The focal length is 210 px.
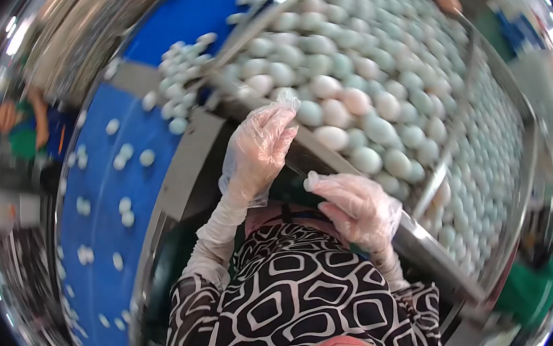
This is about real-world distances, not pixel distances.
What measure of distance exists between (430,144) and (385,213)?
0.224 m

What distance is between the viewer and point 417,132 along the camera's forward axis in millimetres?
344

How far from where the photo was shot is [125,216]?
587mm

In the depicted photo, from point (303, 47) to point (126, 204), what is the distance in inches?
29.39

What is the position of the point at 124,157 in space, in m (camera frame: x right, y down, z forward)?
(-0.582, -0.056, 0.628)

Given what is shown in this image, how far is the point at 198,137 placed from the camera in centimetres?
58.6

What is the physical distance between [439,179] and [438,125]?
0.121 meters

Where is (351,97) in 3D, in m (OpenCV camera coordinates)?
(0.141, -0.142, 0.352)

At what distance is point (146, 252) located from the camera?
0.583 m

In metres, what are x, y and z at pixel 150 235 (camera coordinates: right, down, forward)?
(-0.425, 0.212, 0.578)

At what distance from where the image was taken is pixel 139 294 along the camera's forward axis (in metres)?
0.570

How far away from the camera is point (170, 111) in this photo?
0.593 meters

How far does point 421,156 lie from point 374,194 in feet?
0.690

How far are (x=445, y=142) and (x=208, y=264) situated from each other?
537 millimetres

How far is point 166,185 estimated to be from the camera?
585 millimetres

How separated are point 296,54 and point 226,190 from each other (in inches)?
11.94

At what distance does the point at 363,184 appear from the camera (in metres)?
0.250

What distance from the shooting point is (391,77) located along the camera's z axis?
36.8 centimetres
